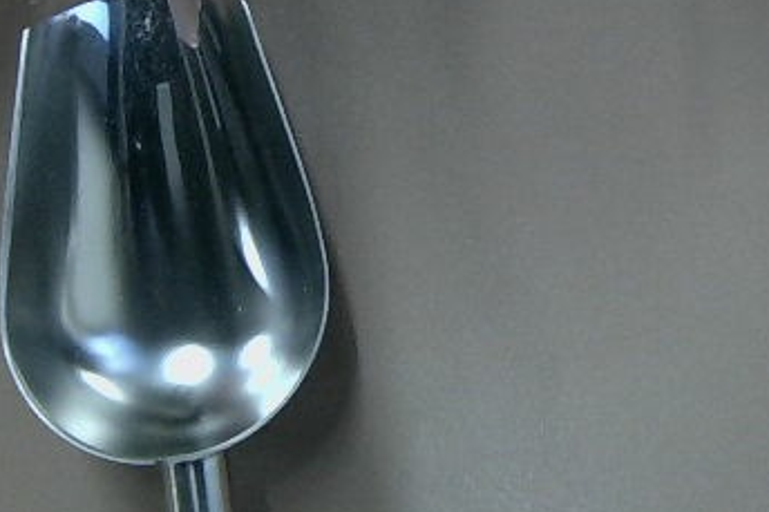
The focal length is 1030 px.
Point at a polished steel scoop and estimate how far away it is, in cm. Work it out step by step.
Position in the image: (166, 264)
Edges: (10, 362), (311, 362)
Span in pixels = 311 - 10 = 301 px
Actual span ≈ 8.9 cm
Distance = focal length · actual span / span in pixels = 1030 · 8.9 / 301 = 30.5 cm
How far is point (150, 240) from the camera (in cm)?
31.7
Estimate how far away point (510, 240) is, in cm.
34.6
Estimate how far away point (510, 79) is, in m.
0.343
